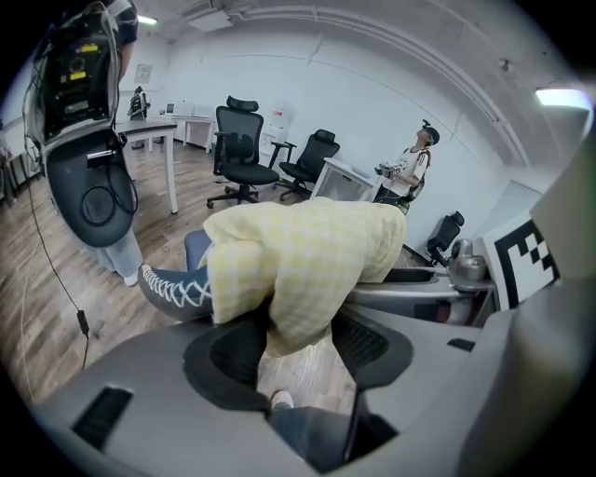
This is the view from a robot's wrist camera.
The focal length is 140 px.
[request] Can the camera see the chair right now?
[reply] yes
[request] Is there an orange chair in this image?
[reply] no
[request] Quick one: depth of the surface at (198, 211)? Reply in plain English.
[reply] From the lens, the surface at (198, 211) is about 114 centimeters away.
